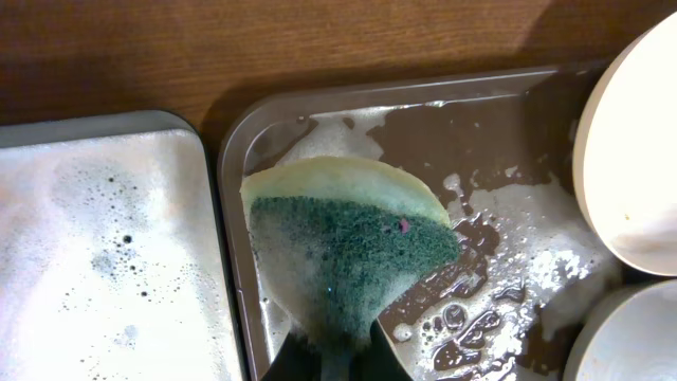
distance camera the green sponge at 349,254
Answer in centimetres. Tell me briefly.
Estimated at 7.6 centimetres.

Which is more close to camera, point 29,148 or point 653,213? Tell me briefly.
Pretty sure it's point 29,148.

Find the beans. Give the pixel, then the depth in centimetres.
I don't see the beans anywhere in the frame.

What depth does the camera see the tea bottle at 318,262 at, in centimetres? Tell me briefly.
I can't tell, because I don't see any tea bottle.

